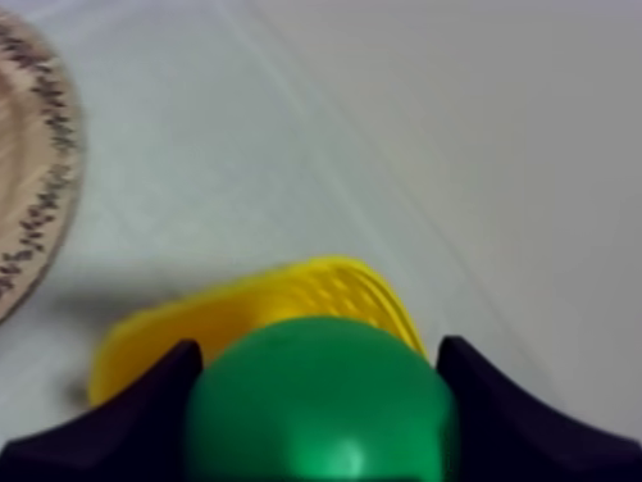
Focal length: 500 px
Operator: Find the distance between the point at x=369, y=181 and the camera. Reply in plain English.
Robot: Roughly 47.0 cm from the viewpoint.
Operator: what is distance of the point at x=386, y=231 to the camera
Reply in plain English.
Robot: It's roughly 46.4 cm from the lens.
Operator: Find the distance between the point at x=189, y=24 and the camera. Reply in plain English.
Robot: The camera is 42.0 cm from the point at x=189, y=24.
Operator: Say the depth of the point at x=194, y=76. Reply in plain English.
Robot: Around 41.1 cm.
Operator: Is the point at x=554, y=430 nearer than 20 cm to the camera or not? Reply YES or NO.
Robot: YES
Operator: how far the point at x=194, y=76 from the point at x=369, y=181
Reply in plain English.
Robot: About 19.0 cm apart.
